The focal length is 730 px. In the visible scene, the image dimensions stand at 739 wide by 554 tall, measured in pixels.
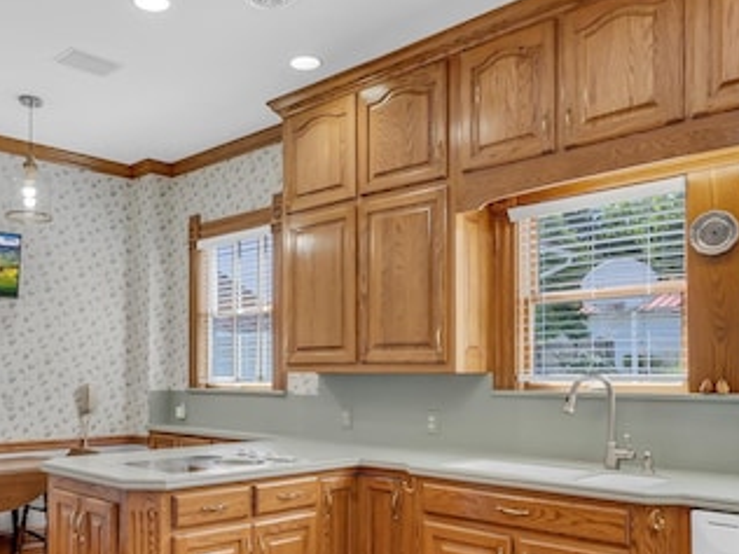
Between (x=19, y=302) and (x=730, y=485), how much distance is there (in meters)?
4.31

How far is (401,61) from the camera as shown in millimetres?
3705

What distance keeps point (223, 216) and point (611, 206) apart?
2681 millimetres

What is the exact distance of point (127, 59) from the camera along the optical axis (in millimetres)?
3734

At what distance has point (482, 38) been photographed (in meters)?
3.44

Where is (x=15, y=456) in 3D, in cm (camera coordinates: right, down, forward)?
(-237, 120, 455)

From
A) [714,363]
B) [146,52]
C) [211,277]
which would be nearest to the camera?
[714,363]

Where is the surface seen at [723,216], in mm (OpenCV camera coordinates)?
(1347, -216, 3069)

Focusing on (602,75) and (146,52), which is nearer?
(602,75)

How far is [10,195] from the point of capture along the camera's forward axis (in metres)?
4.88

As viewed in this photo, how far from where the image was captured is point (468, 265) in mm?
3553

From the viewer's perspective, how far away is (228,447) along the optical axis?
3599 millimetres

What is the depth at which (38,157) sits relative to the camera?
507 cm

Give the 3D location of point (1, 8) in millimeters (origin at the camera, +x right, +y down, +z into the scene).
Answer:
(-1608, -1164, 3153)

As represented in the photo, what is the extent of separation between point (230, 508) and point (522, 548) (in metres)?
1.12

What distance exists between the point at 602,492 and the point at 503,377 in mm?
1103

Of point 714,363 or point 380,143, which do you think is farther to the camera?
point 380,143

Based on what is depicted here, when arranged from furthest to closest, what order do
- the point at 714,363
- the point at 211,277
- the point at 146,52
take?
the point at 211,277, the point at 146,52, the point at 714,363

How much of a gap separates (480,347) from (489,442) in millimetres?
469

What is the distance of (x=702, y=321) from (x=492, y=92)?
1.29 meters

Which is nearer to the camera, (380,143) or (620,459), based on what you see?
(620,459)

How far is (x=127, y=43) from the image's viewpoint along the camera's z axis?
11.7 feet

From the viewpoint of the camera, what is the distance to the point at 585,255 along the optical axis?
11.5ft
